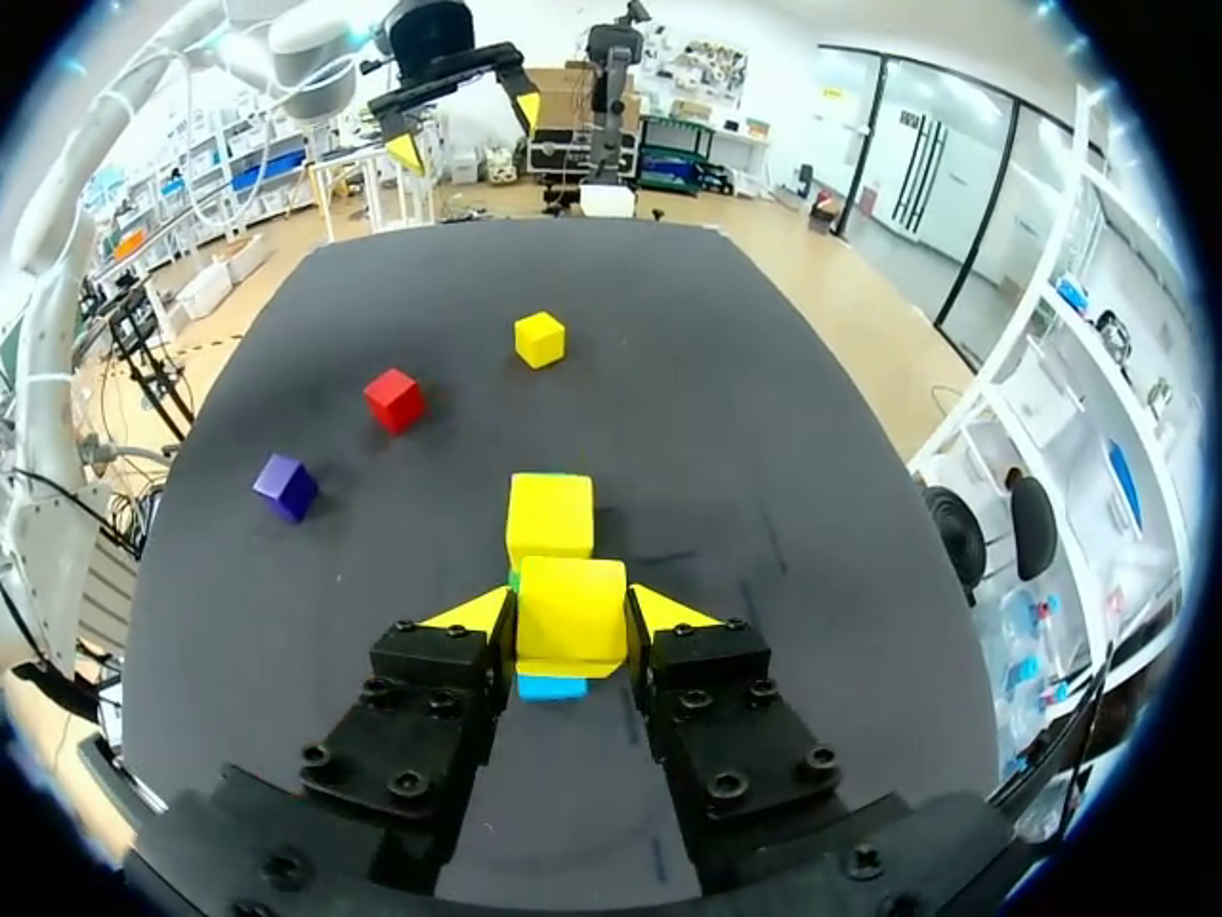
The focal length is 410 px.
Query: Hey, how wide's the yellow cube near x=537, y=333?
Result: 3.9cm
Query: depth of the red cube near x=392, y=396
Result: 25.5cm
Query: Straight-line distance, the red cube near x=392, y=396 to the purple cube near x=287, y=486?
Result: 9.6cm
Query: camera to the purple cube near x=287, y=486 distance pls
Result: 20.4cm
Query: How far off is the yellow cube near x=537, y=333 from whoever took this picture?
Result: 30.8cm
